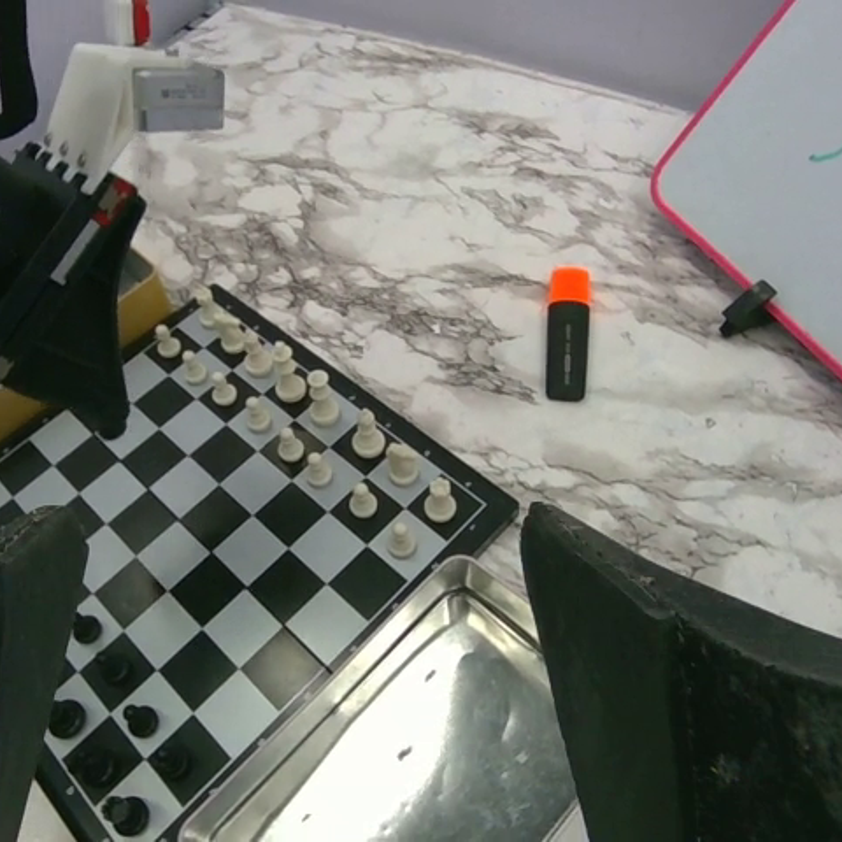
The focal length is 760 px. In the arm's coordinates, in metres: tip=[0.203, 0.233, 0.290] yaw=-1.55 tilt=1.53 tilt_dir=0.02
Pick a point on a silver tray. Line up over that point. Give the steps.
Silver tray: pixel (416, 755)
Going straight down, the gripper lands at: (390, 810)
Gap right in the picture ~ 0.014 m
Gap up in the picture ~ 0.024 m
Picture right, in the arm's axes = (cos(yaw), sin(yaw)) = (cos(-1.55), sin(-1.55)) = (0.021, -1.000)
Picture up, in the arm's axes = (-sin(yaw), cos(yaw)) = (1.000, 0.021)
Move = gap right * picture right + gap up * picture up = 0.014 * (0.021, -1.000) + 0.024 * (1.000, 0.021) = (0.024, -0.013) m
Target = tip + move = (0.203, 0.233) + (0.024, -0.013) = (0.227, 0.220) m
Distance to move = sqrt(0.024**2 + (-0.013)**2) = 0.027 m
Lined up before the move (within 0.02 m)? 0.027 >= 0.02, so no
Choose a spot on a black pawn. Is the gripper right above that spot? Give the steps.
Black pawn: pixel (142, 720)
Going straight down, the gripper lands at: (390, 810)
Gap right in the picture ~ -0.119 m
Gap up in the picture ~ 0.039 m
Picture right, in the arm's axes = (cos(yaw), sin(yaw)) = (cos(-1.55), sin(-1.55)) = (0.021, -1.000)
Picture up, in the arm's axes = (-sin(yaw), cos(yaw)) = (1.000, 0.021)
Move = gap right * picture right + gap up * picture up = -0.119 * (0.021, -1.000) + 0.039 * (1.000, 0.021) = (0.037, 0.120) m
Target = tip + move = (0.203, 0.233) + (0.037, 0.120) = (0.240, 0.353) m
Distance to move = sqrt(0.037**2 + 0.120**2) = 0.126 m
Lined up (within 0.02 m)? 0.126 >= 0.02, so no
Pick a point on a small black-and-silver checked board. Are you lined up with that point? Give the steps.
Small black-and-silver checked board: pixel (246, 579)
Going straight down, the gripper lands at: (390, 810)
Gap right in the picture ~ -0.073 m
Gap up in the picture ~ 0.117 m
Picture right, in the arm's axes = (cos(yaw), sin(yaw)) = (cos(-1.55), sin(-1.55)) = (0.021, -1.000)
Picture up, in the arm's axes = (-sin(yaw), cos(yaw)) = (1.000, 0.021)
Move = gap right * picture right + gap up * picture up = -0.073 * (0.021, -1.000) + 0.117 * (1.000, 0.021) = (0.115, 0.075) m
Target = tip + move = (0.203, 0.233) + (0.115, 0.075) = (0.318, 0.308) m
Distance to move = sqrt(0.115**2 + 0.075**2) = 0.137 m
Lined up (within 0.02 m)? 0.137 >= 0.02, so no
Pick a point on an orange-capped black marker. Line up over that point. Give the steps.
Orange-capped black marker: pixel (570, 279)
Going straight down, the gripper lands at: (390, 810)
Gap right in the picture ~ 0.144 m
Gap up in the picture ~ 0.320 m
Picture right, in the arm's axes = (cos(yaw), sin(yaw)) = (cos(-1.55), sin(-1.55)) = (0.021, -1.000)
Picture up, in the arm's axes = (-sin(yaw), cos(yaw)) = (1.000, 0.021)
Move = gap right * picture right + gap up * picture up = 0.144 * (0.021, -1.000) + 0.320 * (1.000, 0.021) = (0.323, -0.137) m
Target = tip + move = (0.203, 0.233) + (0.323, -0.137) = (0.526, 0.096) m
Distance to move = sqrt(0.323**2 + (-0.137)**2) = 0.351 m
Lined up before the move (within 0.02 m)? 0.351 >= 0.02, so no
